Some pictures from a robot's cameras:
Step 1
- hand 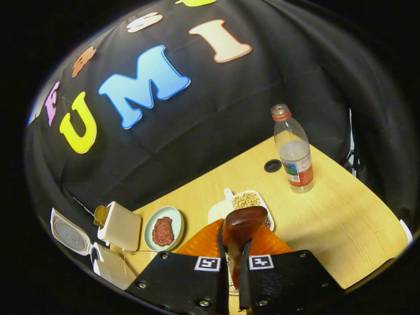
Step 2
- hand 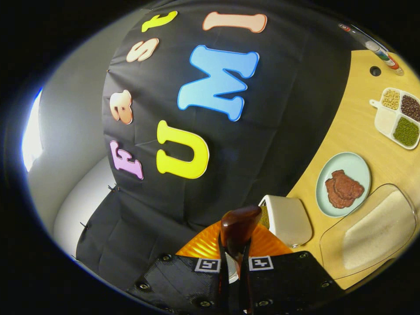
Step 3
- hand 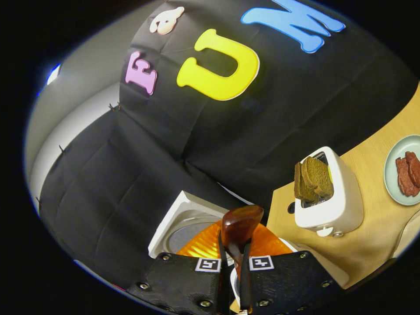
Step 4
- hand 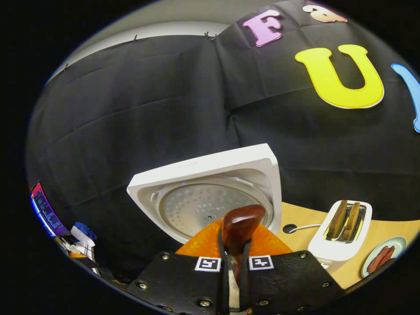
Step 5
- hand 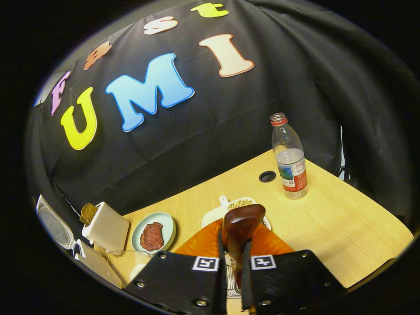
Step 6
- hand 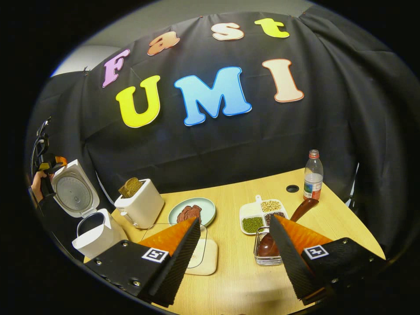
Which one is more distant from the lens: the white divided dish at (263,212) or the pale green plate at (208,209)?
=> the pale green plate
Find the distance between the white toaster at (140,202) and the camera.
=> approximately 45.5 cm
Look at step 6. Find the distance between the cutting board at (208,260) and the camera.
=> approximately 26.4 cm
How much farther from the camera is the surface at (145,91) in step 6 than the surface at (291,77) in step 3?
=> 32.5 cm
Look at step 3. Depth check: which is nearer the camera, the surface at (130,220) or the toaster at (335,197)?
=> the toaster at (335,197)
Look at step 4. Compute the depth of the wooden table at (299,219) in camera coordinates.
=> approximately 38.4 cm
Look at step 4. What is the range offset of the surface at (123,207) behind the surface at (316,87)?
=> approximately 28.5 cm
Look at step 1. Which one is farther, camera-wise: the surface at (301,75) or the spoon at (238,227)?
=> the surface at (301,75)
